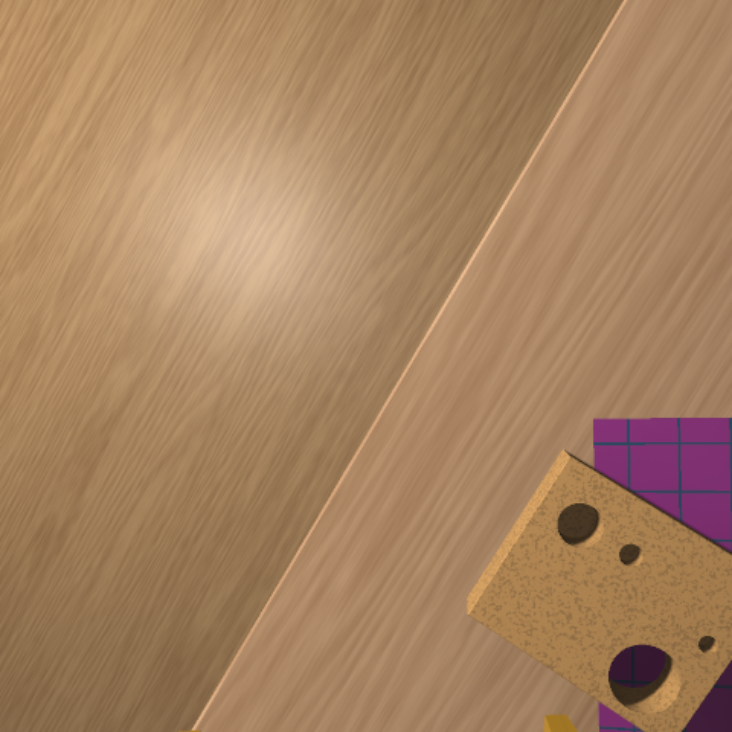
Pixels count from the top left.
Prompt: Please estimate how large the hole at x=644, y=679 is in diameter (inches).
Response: 1.5

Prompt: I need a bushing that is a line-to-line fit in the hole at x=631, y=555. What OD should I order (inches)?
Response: 0.5

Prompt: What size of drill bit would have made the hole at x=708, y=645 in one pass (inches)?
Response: 0.4

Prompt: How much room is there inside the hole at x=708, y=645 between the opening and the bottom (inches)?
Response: 0.4

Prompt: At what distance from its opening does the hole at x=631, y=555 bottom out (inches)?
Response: 0.4

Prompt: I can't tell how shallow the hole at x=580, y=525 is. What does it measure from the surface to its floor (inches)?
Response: 0.8

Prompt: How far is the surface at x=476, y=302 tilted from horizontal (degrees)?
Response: 0

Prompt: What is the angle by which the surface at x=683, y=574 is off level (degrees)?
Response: 0

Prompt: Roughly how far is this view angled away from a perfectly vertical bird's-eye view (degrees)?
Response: 9

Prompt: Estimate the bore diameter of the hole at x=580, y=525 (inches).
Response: 1.0

